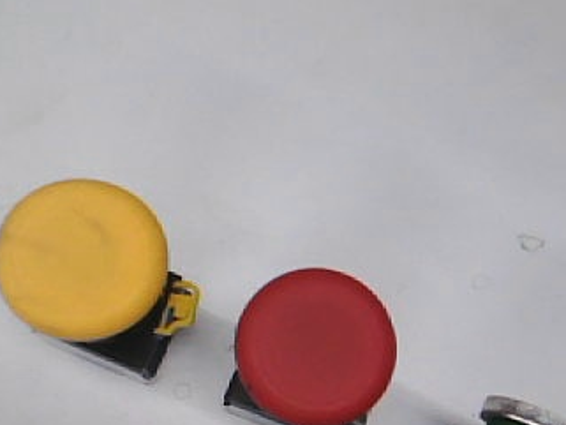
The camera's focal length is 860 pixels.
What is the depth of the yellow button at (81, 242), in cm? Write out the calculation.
Actual span ≈ 3.7 cm
Endpoints: (81, 180), (81, 339)
Span in pixels = 339 - 180 = 159 px
Depth = focal length * actual span / span in pixels = 860 * 3.7 / 159 = 20.0 cm
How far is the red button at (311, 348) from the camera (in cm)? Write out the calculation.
Actual span ≈ 3.8 cm
Endpoints: (237, 348), (395, 348)
Span in pixels = 395 - 237 = 158 px
Depth = focal length * actual span / span in pixels = 860 * 3.8 / 158 = 20.7 cm
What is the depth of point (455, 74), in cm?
31.1
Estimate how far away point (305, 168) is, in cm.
29.3
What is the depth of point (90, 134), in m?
0.28
